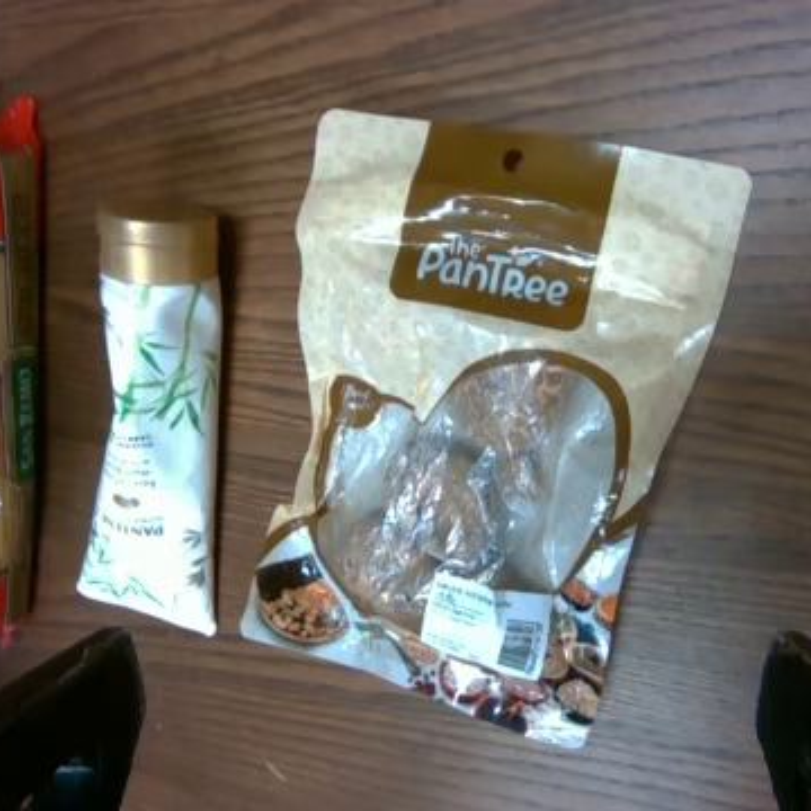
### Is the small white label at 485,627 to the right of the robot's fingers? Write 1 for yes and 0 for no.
1

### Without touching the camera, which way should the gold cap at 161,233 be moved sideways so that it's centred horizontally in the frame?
right

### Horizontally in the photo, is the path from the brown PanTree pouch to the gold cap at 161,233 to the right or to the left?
left

